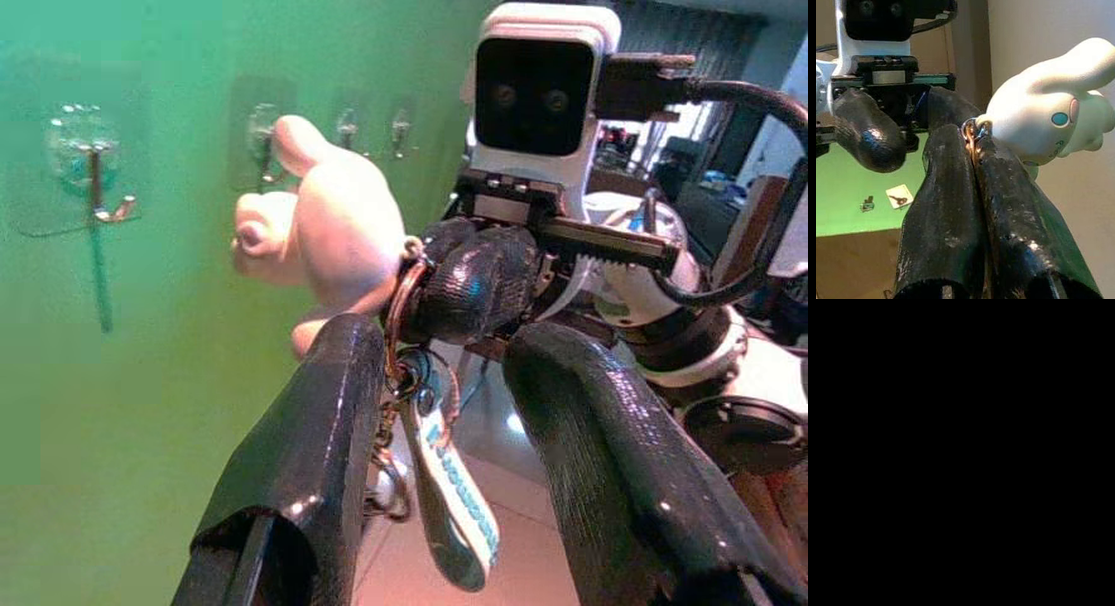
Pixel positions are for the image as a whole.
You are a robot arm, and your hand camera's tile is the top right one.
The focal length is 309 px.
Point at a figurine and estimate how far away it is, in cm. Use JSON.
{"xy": [1051, 110], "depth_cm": 10.0}
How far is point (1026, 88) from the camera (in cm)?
10.3
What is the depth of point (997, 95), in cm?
10.7
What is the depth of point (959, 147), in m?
0.084
